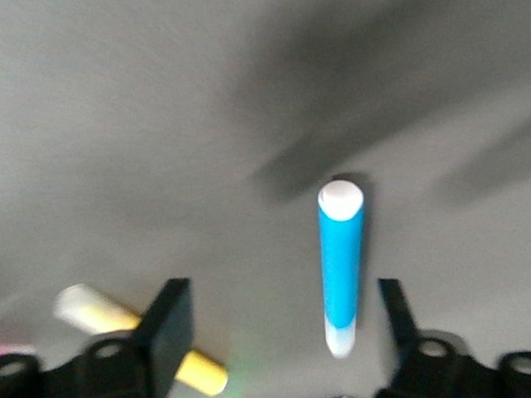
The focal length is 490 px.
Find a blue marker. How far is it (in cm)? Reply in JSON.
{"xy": [340, 198], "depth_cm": 15.7}
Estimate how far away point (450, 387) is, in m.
0.099
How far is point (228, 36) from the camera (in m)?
0.125
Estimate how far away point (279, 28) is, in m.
0.123
